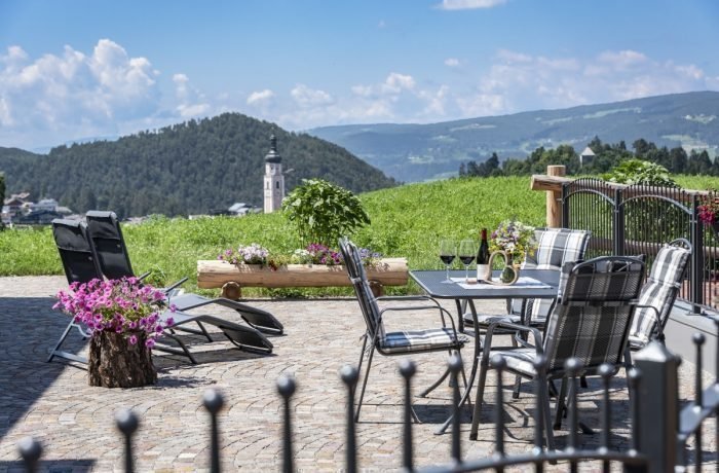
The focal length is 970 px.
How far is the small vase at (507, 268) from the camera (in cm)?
662.1
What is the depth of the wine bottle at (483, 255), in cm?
680.1
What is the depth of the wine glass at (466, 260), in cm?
680.1
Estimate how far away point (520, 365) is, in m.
5.355
